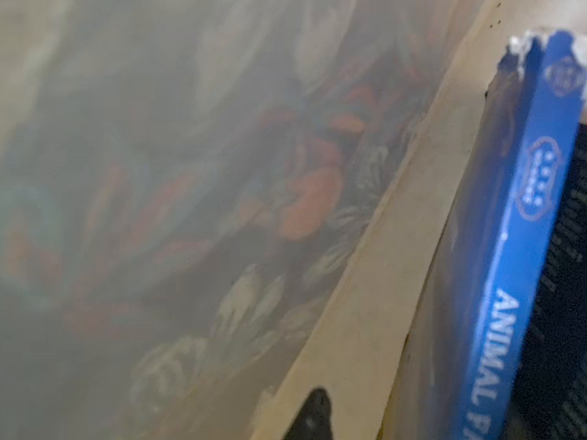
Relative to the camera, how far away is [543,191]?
0.07 m

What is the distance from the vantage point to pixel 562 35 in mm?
62

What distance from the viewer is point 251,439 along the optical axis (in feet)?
0.75

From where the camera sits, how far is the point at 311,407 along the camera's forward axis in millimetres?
99

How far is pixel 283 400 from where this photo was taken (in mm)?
235

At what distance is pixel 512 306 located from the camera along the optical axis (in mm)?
71
